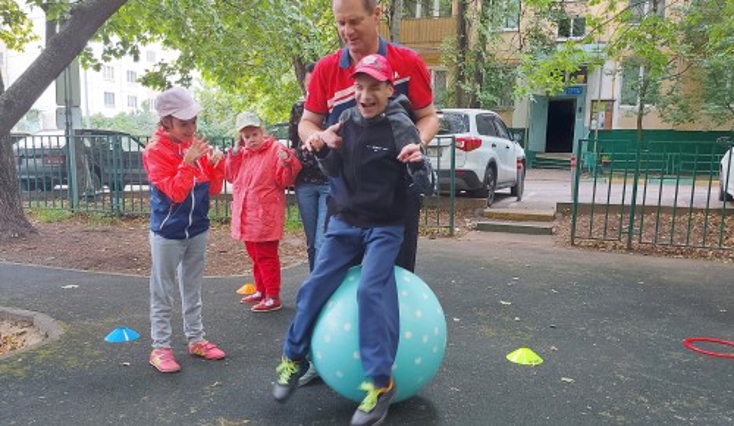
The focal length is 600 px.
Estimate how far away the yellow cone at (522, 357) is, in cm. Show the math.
Edges: (506, 356), (543, 360)
Real size ≈ 25.1 cm
Apparent size = √((543 − 506)² + (360 − 356)²) = 37 px
Depth = focal length × real size / apparent size = 600 × 25.1 / 37 = 407.0 cm
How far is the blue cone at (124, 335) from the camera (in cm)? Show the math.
Edges: (105, 336), (139, 336)
Real size ≈ 25.0 cm
Apparent size = 139 − 105 = 34 px
Depth = focal length × real size / apparent size = 600 × 25.0 / 34 = 441.2 cm
